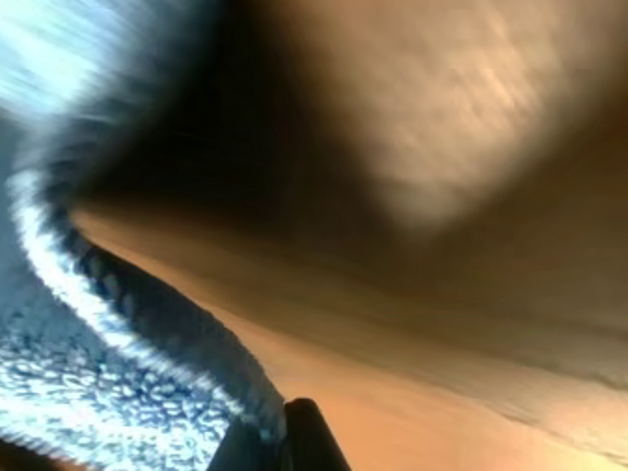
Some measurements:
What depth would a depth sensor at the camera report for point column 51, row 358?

The camera is separated from point column 51, row 358 by 11.4 centimetres.

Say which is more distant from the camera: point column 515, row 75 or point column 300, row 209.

Of point column 515, row 75 and point column 300, row 209, the more remote from the camera is point column 300, row 209.

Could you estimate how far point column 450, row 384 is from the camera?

The camera is separated from point column 450, row 384 by 9.4 centimetres.

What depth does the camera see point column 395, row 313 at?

Relative to the camera, point column 395, row 313 sits at a depth of 9.2 centimetres.

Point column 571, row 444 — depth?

From the viewpoint of this photo, point column 571, row 444 is 8.5 centimetres away.

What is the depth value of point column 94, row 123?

Along the camera's viewing axis, point column 94, row 123 is 9.5 centimetres out.

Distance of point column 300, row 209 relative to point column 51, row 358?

The estimated distance from point column 300, row 209 to point column 51, row 358 is 6.0 centimetres.

